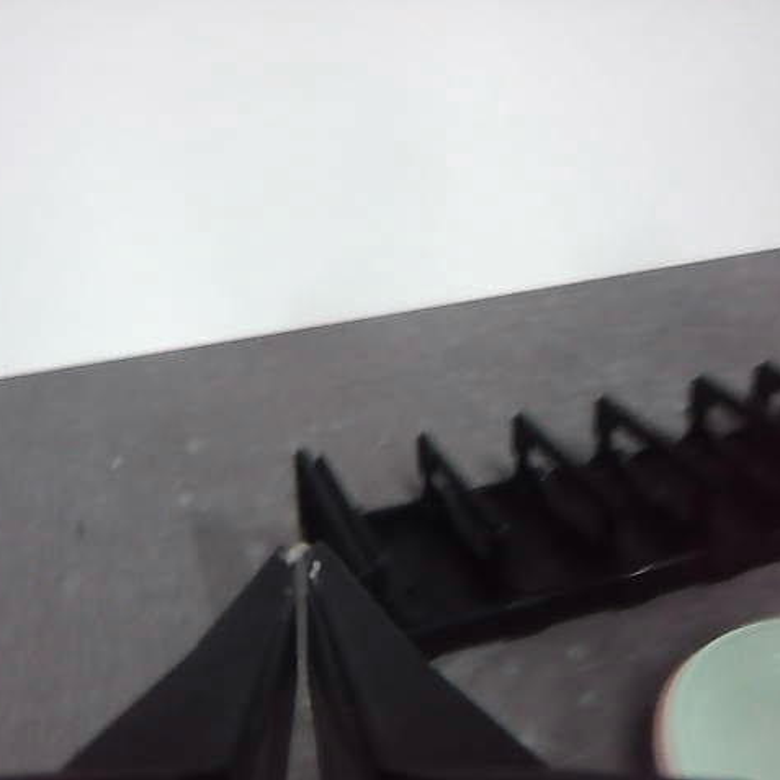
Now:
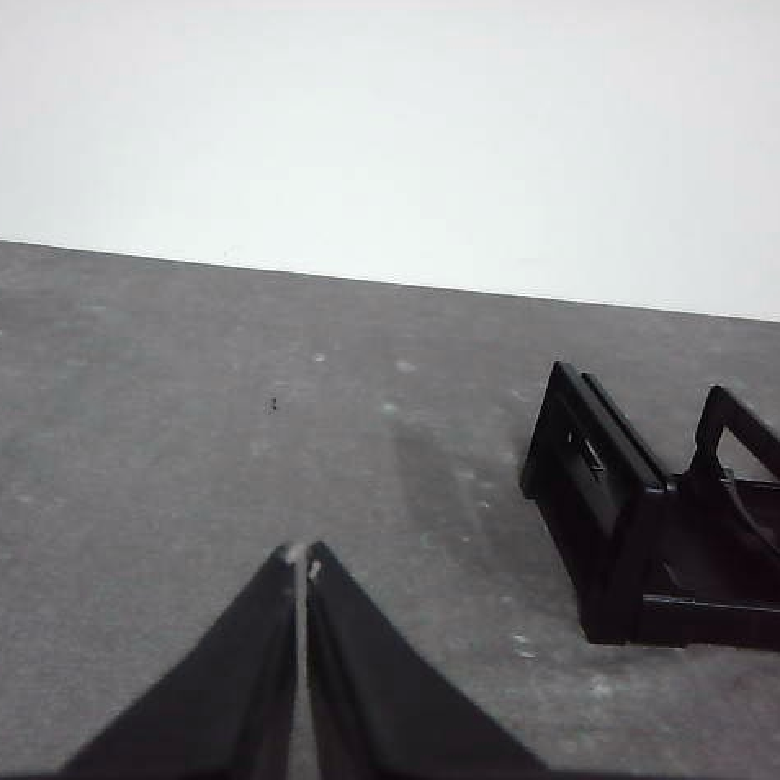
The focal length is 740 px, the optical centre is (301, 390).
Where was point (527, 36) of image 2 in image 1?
[224, 117]
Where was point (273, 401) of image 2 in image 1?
[79, 527]
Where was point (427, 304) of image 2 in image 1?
[209, 366]
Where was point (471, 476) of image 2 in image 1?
[261, 550]
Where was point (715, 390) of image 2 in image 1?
[421, 434]
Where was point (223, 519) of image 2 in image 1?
[50, 675]
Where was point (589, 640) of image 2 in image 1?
hidden
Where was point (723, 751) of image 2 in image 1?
hidden
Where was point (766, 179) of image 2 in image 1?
[458, 186]
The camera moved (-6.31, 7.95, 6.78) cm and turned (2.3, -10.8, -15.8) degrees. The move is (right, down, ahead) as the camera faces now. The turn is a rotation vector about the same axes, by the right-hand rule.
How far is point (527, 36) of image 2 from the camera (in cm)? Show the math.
Same point in image 1: (224, 117)
Lens distortion: small
Corrected for the turn = (224, 117) rotated by (-2.3, 10.8, 15.8) degrees = (435, 157)
Parallax in y = 157 - 36 = 121 px
Pixels from centre = 157 - 390 = -233 px
Depth = (focal length * move down - pixels from centre * move ahead) / parallax = (740 * 7.95 - (-233) * 6.78) / 121 = (5883 - (-1579.74)) / 121 = 7462.74 / 121 = 61.7 cm
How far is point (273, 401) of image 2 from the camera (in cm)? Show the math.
Same point in image 1: (79, 527)
Lens distortion: small
Corrected for the turn = (79, 527) rotated by (-2.3, 10.8, 15.8) degrees = (190, 506)
Parallax in y = 506 - 401 = 105 px
Pixels from centre = 506 - 390 = 116 px
Depth = (focal length * move down - pixels from centre * move ahead) / parallax = (740 * 7.95 - 116 * 6.78) / 105 = (5883 - 786.48) / 105 = 5096.52 / 105 = 48.5 cm
